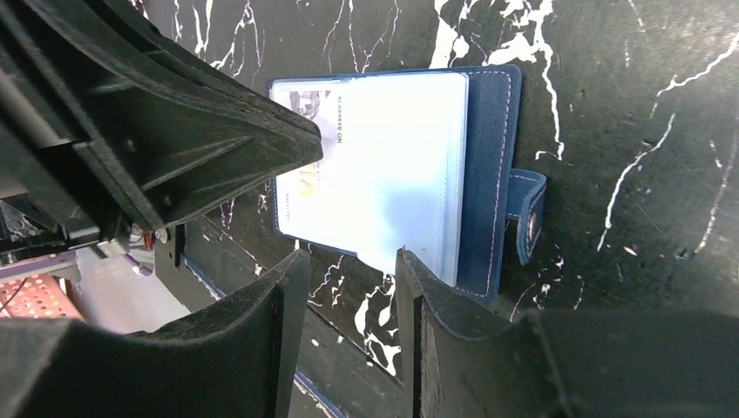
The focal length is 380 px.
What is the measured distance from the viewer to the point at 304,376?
29.5 cm

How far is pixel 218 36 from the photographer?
270 mm

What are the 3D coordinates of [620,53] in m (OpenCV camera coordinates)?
(0.088, -0.056, 0.131)

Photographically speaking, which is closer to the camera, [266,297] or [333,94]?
[266,297]

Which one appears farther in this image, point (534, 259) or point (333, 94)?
point (333, 94)

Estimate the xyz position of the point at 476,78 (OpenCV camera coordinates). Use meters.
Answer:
(0.045, -0.056, 0.158)

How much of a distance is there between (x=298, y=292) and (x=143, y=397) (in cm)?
8.2

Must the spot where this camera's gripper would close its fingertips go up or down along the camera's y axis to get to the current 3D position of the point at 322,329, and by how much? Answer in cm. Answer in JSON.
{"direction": "down", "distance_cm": 6.6}

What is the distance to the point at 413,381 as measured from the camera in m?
0.098

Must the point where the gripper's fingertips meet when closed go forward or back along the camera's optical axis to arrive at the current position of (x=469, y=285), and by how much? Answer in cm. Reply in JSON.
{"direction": "forward", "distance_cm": 2.7}

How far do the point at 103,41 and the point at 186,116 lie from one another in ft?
0.119

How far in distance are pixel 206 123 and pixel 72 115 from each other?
4.4 cm

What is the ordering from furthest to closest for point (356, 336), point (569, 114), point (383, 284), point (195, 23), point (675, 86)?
point (195, 23) → point (356, 336) → point (383, 284) → point (569, 114) → point (675, 86)

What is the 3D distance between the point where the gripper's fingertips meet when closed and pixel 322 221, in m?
0.076

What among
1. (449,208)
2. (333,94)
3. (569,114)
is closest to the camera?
(569,114)

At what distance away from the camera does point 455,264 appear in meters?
0.172

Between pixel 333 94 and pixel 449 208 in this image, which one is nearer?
pixel 449 208

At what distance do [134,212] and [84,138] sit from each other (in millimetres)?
37

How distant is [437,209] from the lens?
6.68 inches

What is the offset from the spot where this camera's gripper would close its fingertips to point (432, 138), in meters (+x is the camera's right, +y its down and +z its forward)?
(0.035, -0.050, 0.015)

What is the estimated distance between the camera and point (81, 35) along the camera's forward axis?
11.0 centimetres

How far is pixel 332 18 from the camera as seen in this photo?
20.5 cm

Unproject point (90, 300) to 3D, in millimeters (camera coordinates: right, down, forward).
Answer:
(-488, 152, 652)

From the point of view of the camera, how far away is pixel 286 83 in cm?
22.0

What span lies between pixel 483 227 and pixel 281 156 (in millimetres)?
97

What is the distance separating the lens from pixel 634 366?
0.031 meters
